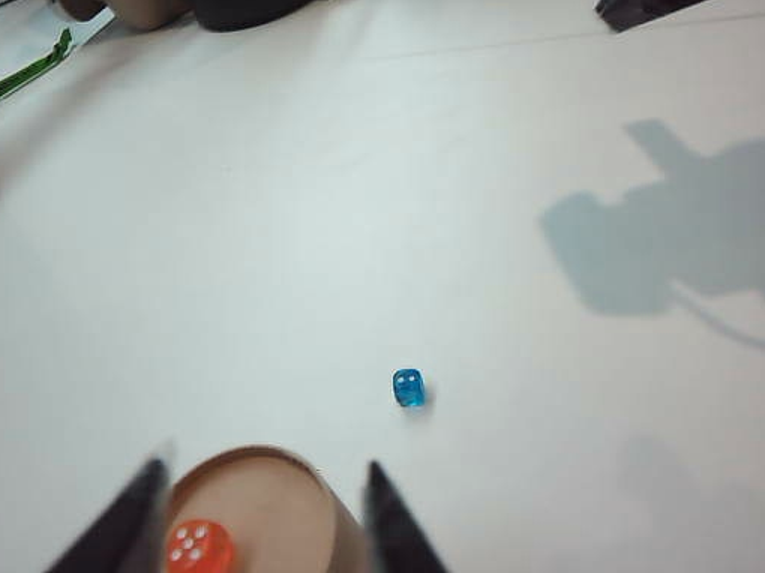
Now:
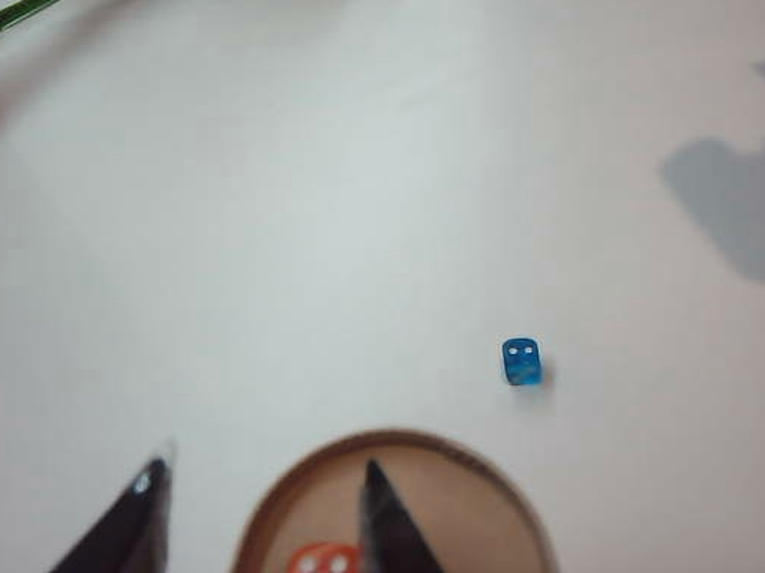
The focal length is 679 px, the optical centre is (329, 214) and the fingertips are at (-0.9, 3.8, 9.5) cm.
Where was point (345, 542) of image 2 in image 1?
[224, 533]
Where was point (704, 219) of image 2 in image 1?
[568, 263]
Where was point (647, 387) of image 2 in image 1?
[504, 406]
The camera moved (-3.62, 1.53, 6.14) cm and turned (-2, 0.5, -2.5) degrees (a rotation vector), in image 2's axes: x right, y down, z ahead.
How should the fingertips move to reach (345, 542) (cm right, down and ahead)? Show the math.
In image 1: (224, 533)
Lens distortion: small
Without the rotation = (224, 533) rotated by (2, -0.5, 2.5) degrees = (206, 500)
Disparity in x = 206 - 345 = -139 px
Pixels from centre = 206 - 329 = -123 px
Depth = (focal length · move right - pixels from centre · move ahead) / disparity = (679 · (-3.62) - (-123) · 6.14) / (-139) = (-2457.98 - (-755.22)) / (-139) = -1702.76 / (-139) = 12.3 cm
Right of the camera = (x - centre x) · depth / focal length = (345 - 329) · 12.3 / 679 = 0.3 cm
Down from the camera = (y - centre y) · depth / focal length = (542 - 214) · 12.3 / 679 = 5.9 cm
Offset = (right, down, depth) - fingertips = (0.3, 5.9, 12.3) - (-0.9, 3.8, 9.5) = (1.2, 2.1, 2.8) cm
Would closing now pinch that exact spot? no
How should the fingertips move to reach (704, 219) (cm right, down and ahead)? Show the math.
In image 1: (568, 263)
Lens distortion: small
Without the rotation = (568, 263) rotated by (2, -0.5, 2.5) degrees = (559, 249)
Disparity in x = 559 - 704 = -145 px
Pixels from centre = 559 - 329 = 230 px
Depth = (focal length · move right - pixels from centre · move ahead) / disparity = (679 · (-3.62) - 230 · 6.14) / (-145) = (-2457.98 - 1412.2) / (-145) = -3870.18 / (-145) = 26.7 cm
Right of the camera = (x - centre x) · depth / focal length = (704 - 329) · 26.7 / 679 = 14.7 cm
Down from the camera = (y - centre y) · depth / focal length = (219 - 214) · 26.7 / 679 = 0.2 cm
Offset = (right, down, depth) - fingertips = (14.7, 0.2, 26.7) - (-0.9, 3.8, 9.5) = (15.6, -3.6, 17.2) cm
Would closing now pinch that exact spot? no
